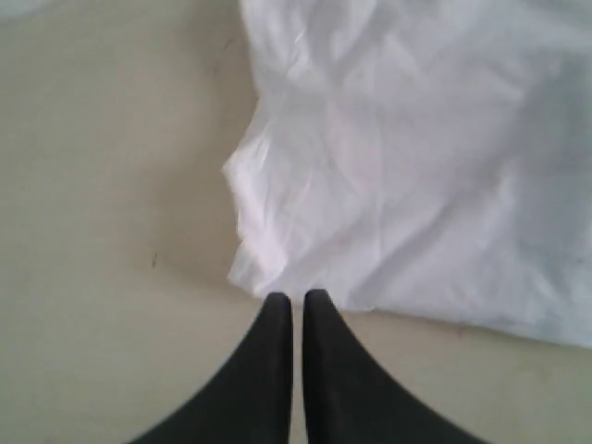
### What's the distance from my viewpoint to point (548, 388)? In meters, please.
0.262 meters.

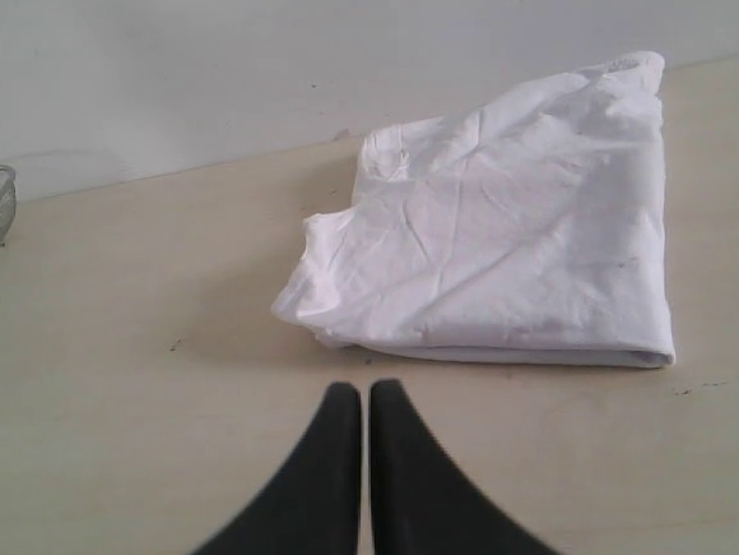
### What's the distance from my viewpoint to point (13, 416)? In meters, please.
0.468 meters.

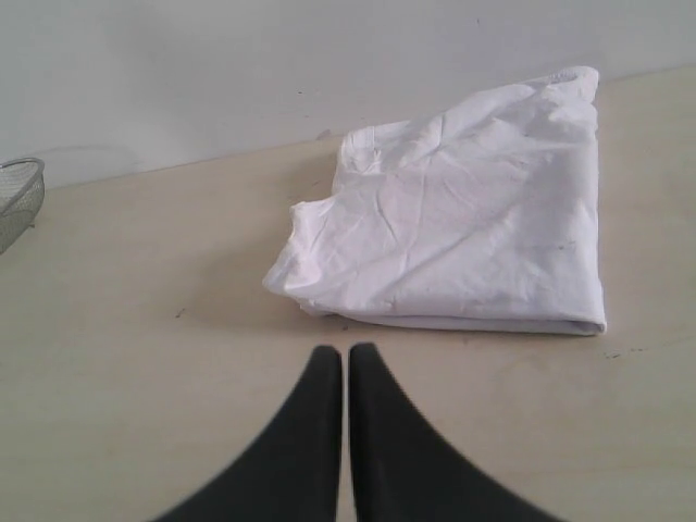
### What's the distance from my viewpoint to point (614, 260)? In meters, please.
0.380 meters.

